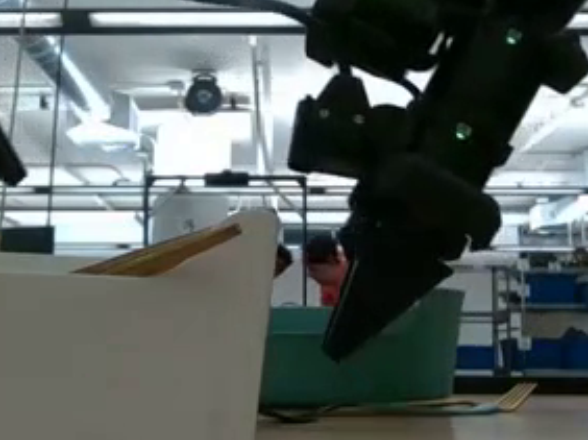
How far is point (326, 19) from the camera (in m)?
0.38
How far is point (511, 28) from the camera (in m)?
0.36
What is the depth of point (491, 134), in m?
0.37
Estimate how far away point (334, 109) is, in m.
0.35
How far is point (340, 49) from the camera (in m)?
0.40
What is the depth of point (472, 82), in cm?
36.3
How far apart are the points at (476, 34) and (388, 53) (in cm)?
4.7
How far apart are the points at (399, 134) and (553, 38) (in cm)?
10.1
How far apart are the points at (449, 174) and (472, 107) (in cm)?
8.2
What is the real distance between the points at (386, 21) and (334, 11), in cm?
3.0
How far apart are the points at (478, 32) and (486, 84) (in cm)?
3.1
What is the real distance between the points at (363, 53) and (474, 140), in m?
0.08
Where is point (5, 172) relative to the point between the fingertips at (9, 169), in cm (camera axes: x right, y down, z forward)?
-0.8, -0.2, 1.5
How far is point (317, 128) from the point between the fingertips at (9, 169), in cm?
15.2
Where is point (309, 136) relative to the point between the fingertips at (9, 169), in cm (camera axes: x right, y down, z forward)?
14.5, -2.5, 4.3
